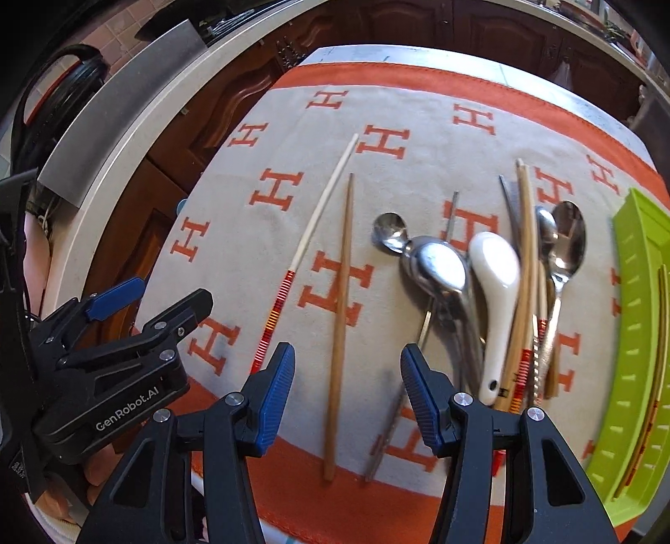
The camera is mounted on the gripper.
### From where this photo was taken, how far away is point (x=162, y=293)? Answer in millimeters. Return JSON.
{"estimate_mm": 221}

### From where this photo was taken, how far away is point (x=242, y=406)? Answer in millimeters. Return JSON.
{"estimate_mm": 73}

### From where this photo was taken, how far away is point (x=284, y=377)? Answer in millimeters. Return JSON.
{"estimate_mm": 99}

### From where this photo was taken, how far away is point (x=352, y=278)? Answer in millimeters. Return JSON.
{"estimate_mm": 183}

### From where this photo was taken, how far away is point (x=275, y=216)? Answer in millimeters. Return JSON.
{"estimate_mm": 213}

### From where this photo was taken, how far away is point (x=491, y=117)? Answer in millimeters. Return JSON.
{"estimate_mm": 202}

